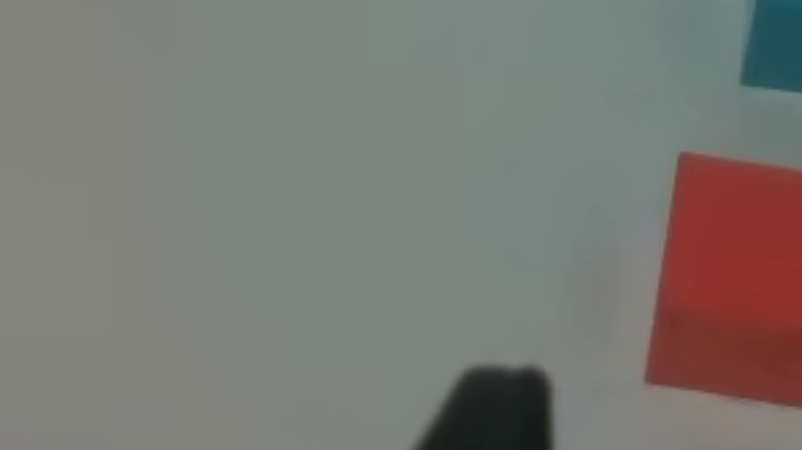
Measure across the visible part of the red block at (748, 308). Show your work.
True span ≈ 5.1 cm
Opposite edges: (736, 394), (770, 166)
Span in the image = √((770 - 736)² + (394 - 166)²) = 231 px
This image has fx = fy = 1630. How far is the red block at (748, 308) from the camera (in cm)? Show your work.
Depth = focal length · true span / span in the image = 1630 · 5.1 / 231 = 36.0 cm
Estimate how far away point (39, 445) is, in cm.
35.2
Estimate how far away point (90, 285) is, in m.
0.376
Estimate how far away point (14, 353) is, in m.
0.365
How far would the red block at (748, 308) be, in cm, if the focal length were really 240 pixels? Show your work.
Depth = focal length · true span / span in the image = 240 · 5.1 / 231 = 5.3 cm
